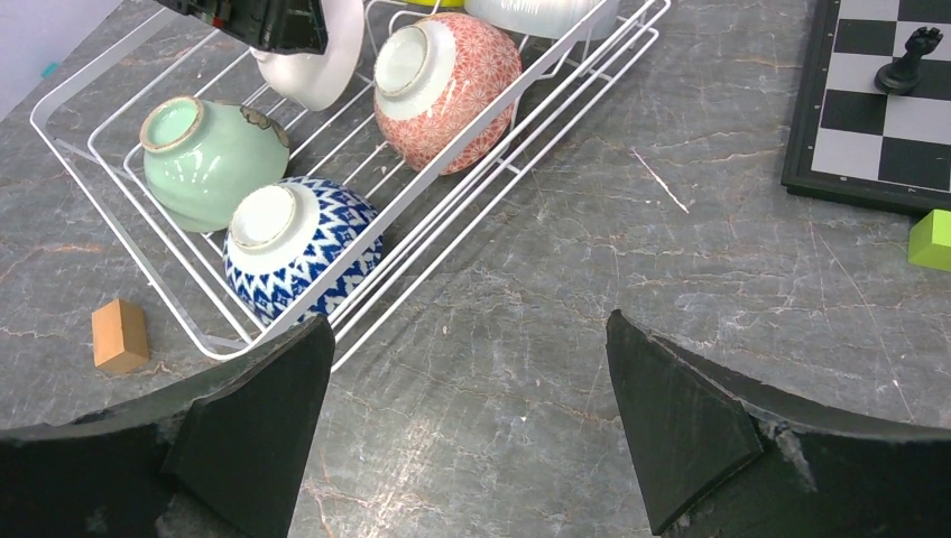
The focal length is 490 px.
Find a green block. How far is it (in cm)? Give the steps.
Position in the image: (931, 238)
Edges: (929, 213), (929, 267)
Size in pixels = 267 − 213 = 54 px
True size ≈ 3.2 cm
Distance = focal length × true size ÷ size in pixels = 490 × 3.2 ÷ 54 = 29.0 cm
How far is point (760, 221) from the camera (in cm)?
32.1
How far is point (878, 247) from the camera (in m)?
0.298
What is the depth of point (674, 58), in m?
0.398
